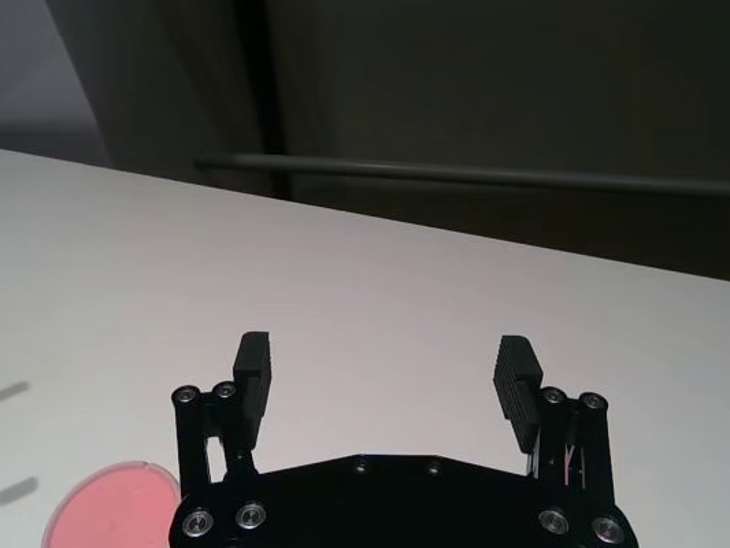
How far is pixel (x=312, y=141) from me, looking through this camera?
=> around 991 mm
What's the camera's distance to pixel (x=493, y=51)?
=> around 798 mm
How far into the scene is pixel (x=228, y=410), counting from the camera?
=> around 138 mm
Which is closest to the camera between pixel (x=140, y=111) and pixel (x=56, y=369)?
=> pixel (x=56, y=369)
